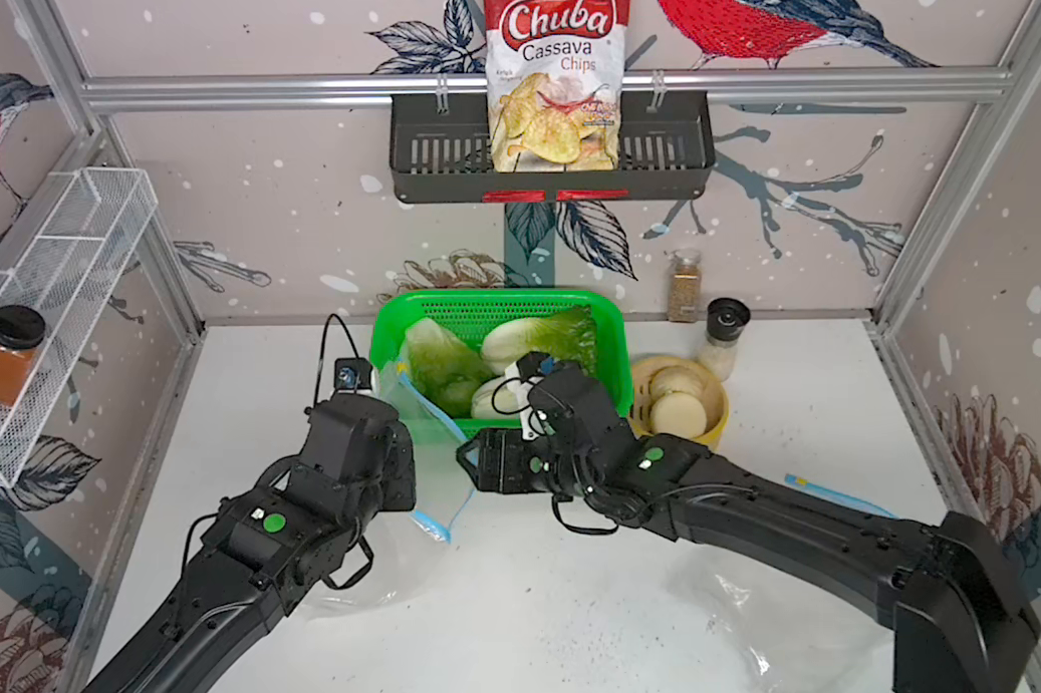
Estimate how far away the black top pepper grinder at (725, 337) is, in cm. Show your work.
Physical size: about 12.5 cm
Edge pixels: (721, 378), (729, 296)
Size in the image = sqrt((729 - 721)^2 + (378 - 296)^2) = 82 px
Focal length: about 730 px
Distance from the camera = focal length * physical size / size in the image = 730 * 12.5 / 82 = 111.3 cm
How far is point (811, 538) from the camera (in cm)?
51.8
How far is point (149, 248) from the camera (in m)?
1.132
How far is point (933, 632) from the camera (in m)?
0.439
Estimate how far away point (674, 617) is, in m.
0.909
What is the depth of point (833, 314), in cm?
126.4
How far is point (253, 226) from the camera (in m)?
1.146
